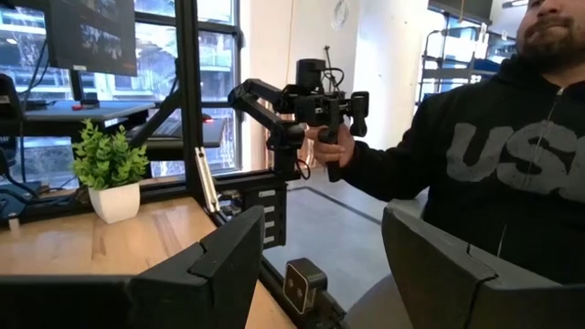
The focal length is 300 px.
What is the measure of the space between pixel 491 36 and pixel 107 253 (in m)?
4.49

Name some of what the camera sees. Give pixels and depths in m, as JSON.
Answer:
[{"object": "dark hoodie", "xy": [494, 155], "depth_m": 0.529}]

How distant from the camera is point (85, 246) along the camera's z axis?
456 mm

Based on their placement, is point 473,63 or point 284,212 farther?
point 473,63

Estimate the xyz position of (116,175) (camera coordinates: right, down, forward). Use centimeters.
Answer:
(-31.4, 1.3, 51.5)

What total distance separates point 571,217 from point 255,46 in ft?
10.09

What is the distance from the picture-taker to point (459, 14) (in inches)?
146.29

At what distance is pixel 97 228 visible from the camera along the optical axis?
508 millimetres

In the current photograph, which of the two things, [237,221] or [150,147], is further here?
[150,147]

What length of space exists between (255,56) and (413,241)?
3305 mm

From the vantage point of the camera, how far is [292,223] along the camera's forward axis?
2466 mm

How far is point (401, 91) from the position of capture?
315.4 cm

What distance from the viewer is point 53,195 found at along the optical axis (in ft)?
1.92

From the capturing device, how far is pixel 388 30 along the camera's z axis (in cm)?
301.7

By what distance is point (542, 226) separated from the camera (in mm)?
494

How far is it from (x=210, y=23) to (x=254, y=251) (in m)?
3.65

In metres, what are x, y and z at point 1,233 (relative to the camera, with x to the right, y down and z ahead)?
(-0.482, 0.108, 0.482)

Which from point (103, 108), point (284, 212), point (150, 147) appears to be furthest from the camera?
point (103, 108)
